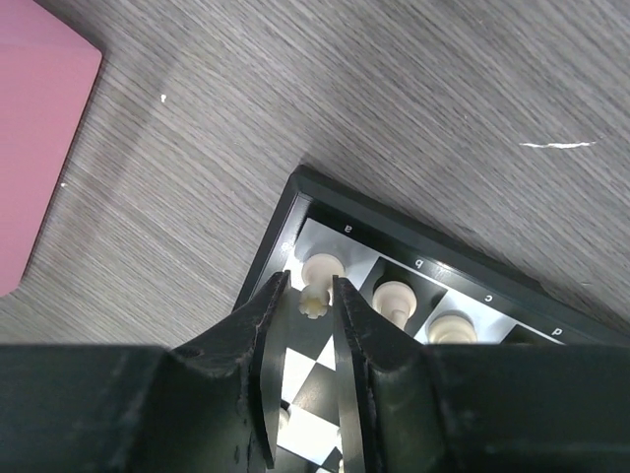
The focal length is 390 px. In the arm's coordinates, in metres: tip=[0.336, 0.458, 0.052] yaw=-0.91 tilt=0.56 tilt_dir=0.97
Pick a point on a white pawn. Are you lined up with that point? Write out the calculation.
White pawn: pixel (320, 266)
Spot straight below the gripper: (309, 282)
Gap right in the image ≈ 0.002 m
Gap up in the image ≈ 0.003 m
Image right, in the arm's axes = (cos(yaw), sin(yaw)) = (cos(-0.91), sin(-0.91)) = (0.614, -0.790)
Image up, in the arm's axes = (-sin(yaw), cos(yaw)) = (0.790, 0.614)
Move = gap right · image right + gap up · image up = 0.002 · (0.614, -0.790) + 0.003 · (0.790, 0.614) = (0.004, 0.000) m
New position = tip + move = (0.336, 0.458) + (0.004, 0.000) = (0.340, 0.458) m
Distance to move = √(0.004² + 0.000²) = 0.004 m
Lined up (within 0.02 m)? 0.004 < 0.02, so yes
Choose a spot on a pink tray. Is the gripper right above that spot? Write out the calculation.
Pink tray: pixel (49, 66)
Spot straight below the gripper: (309, 282)
Gap right in the image ≈ -0.094 m
Gap up in the image ≈ 0.077 m
Image right, in the arm's axes = (cos(yaw), sin(yaw)) = (cos(-0.91), sin(-0.91)) = (0.614, -0.790)
Image up, in the arm's axes = (-sin(yaw), cos(yaw)) = (0.790, 0.614)
Move = gap right · image right + gap up · image up = -0.094 · (0.614, -0.790) + 0.077 · (0.790, 0.614) = (0.003, 0.122) m
New position = tip + move = (0.336, 0.458) + (0.003, 0.122) = (0.339, 0.580) m
Distance to move = √(0.003² + 0.122²) = 0.122 m
Lined up (within 0.02 m)? 0.122 ≥ 0.02, so no
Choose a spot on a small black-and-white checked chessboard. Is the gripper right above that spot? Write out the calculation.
Small black-and-white checked chessboard: pixel (309, 445)
Spot straight below the gripper: (309, 282)
Gap right in the image ≈ -0.004 m
Gap up in the image ≈ -0.106 m
Image right, in the arm's axes = (cos(yaw), sin(yaw)) = (cos(-0.91), sin(-0.91)) = (0.614, -0.790)
Image up, in the arm's axes = (-sin(yaw), cos(yaw)) = (0.790, 0.614)
Move = gap right · image right + gap up · image up = -0.004 · (0.614, -0.790) + (-0.106) · (0.790, 0.614) = (-0.086, -0.062) m
New position = tip + move = (0.336, 0.458) + (-0.086, -0.062) = (0.250, 0.396) m
Distance to move = √((-0.086)² + (-0.062)²) = 0.106 m
Lined up (within 0.02 m)? 0.106 ≥ 0.02, so no
